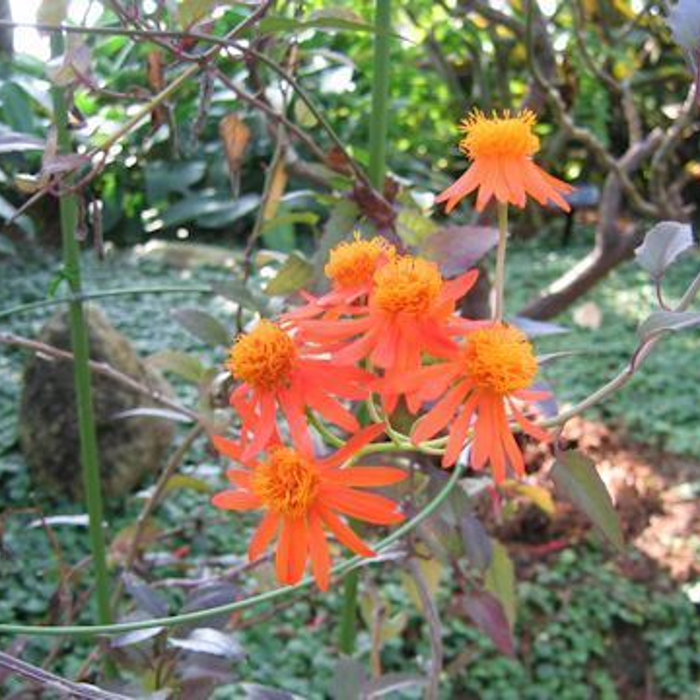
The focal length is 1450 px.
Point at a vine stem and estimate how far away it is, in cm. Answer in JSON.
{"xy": [82, 372], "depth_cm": 70.9}
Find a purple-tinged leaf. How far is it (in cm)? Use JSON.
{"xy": [588, 492], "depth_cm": 53.6}
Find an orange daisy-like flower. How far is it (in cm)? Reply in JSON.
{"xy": [308, 502], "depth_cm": 47.6}
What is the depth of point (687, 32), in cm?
52.9
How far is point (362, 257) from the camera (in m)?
0.520
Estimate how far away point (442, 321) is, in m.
0.480
